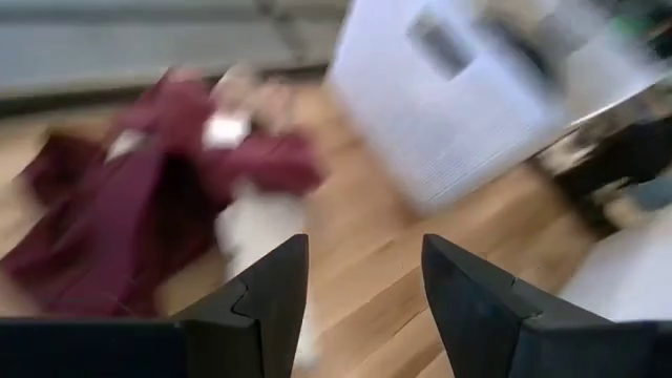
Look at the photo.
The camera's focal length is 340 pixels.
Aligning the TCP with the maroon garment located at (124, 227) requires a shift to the left.
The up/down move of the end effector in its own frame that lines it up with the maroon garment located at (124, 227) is 4.8 cm down.
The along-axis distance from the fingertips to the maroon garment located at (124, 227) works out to 11.5 cm.
